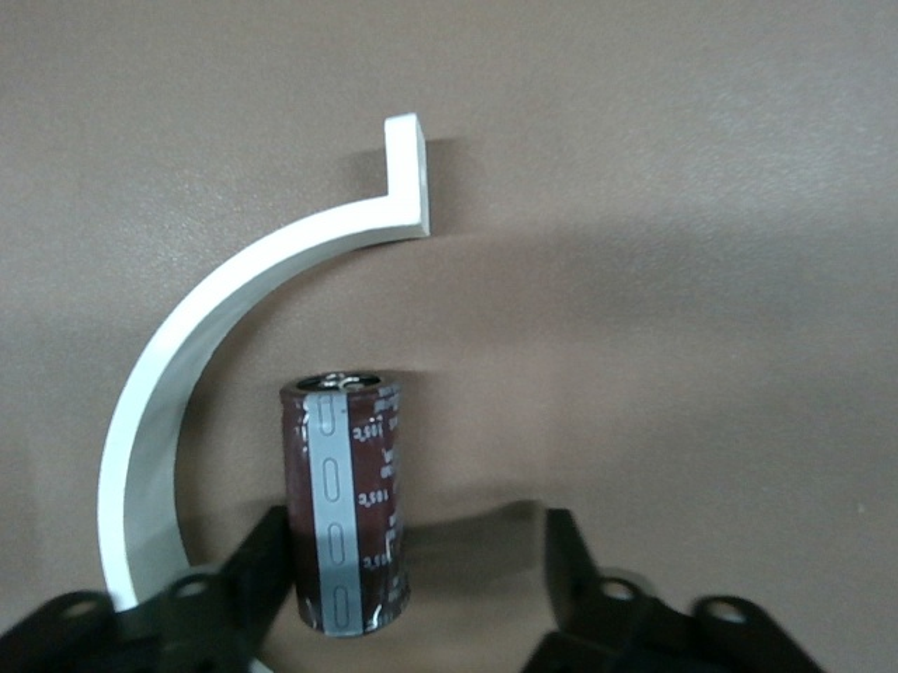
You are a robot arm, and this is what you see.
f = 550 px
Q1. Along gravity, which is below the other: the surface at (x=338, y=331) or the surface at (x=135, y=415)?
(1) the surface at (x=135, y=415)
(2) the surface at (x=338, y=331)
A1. (2)

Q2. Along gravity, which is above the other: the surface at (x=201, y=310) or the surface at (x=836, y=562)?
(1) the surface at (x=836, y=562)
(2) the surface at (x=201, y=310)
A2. (2)

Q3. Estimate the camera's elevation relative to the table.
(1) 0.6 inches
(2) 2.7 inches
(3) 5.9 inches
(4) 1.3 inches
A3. (3)

